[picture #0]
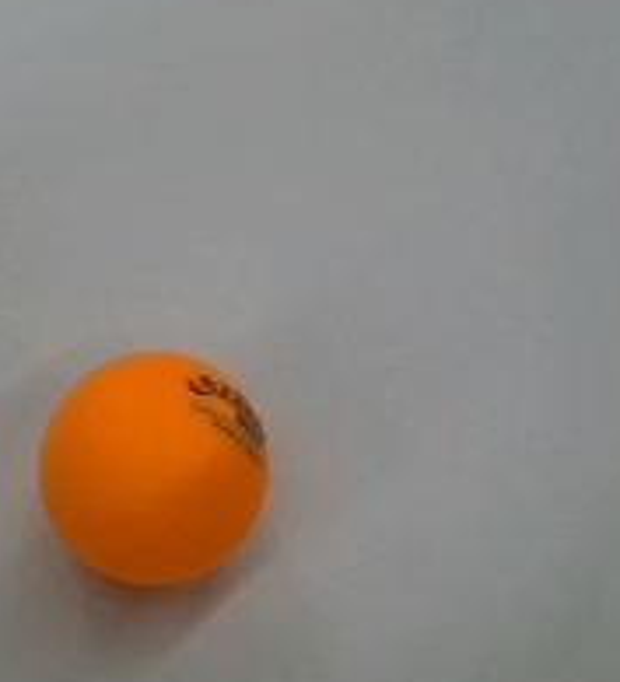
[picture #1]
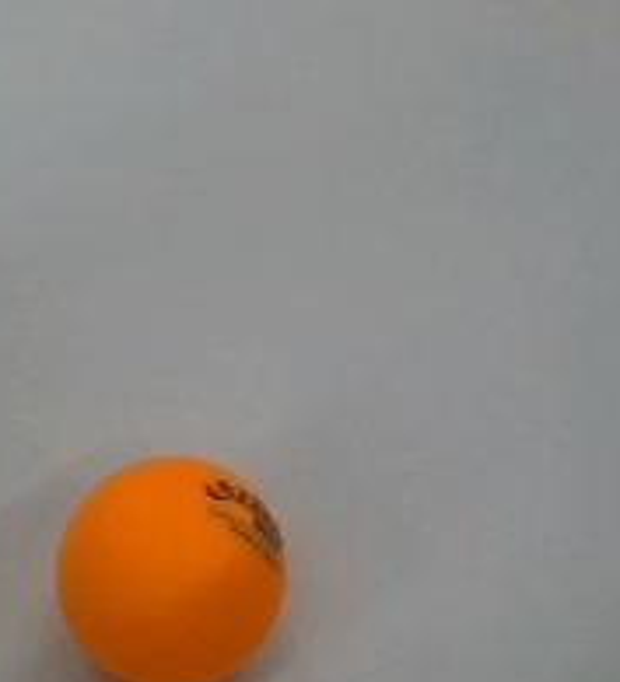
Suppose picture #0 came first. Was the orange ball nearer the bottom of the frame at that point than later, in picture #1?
No
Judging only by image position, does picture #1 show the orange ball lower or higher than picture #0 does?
Lower
